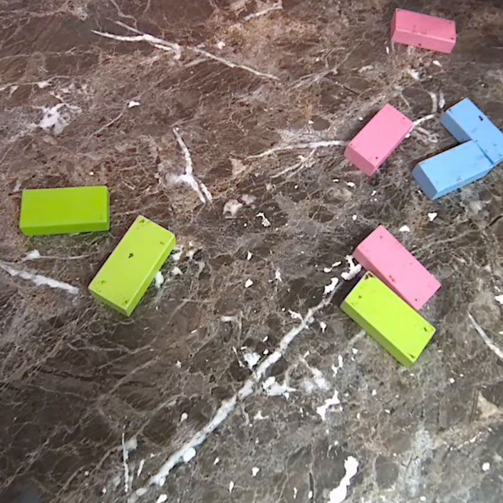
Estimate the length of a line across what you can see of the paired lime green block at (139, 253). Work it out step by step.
True size: about 6.1 cm
Endpoints: (107, 304), (158, 225)
Size in the image = sqrt((158 - 107)^2 + (304 - 225)^2) = 94 px
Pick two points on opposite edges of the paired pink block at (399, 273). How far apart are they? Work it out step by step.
True size: about 6.1 cm
Endpoints: (365, 238), (427, 301)
Size in the image = sqrt((427 - 365)^2 + (301 - 238)^2) = 88 px
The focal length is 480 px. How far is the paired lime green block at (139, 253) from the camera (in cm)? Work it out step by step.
Depth = focal length * true size / size in the image = 480 * 6.1 / 94 = 31.1 cm
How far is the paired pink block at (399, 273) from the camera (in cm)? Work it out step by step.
Depth = focal length * true size / size in the image = 480 * 6.1 / 88 = 33.3 cm
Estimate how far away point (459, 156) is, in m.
0.404
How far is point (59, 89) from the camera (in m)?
0.398
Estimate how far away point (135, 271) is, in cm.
32.6
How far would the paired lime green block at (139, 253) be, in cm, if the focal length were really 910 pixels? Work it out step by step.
Depth = focal length * true size / size in the image = 910 * 6.1 / 94 = 59.1 cm
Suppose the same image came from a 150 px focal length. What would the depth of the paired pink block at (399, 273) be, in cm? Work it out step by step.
Depth = focal length * true size / size in the image = 150 * 6.1 / 88 = 10.4 cm
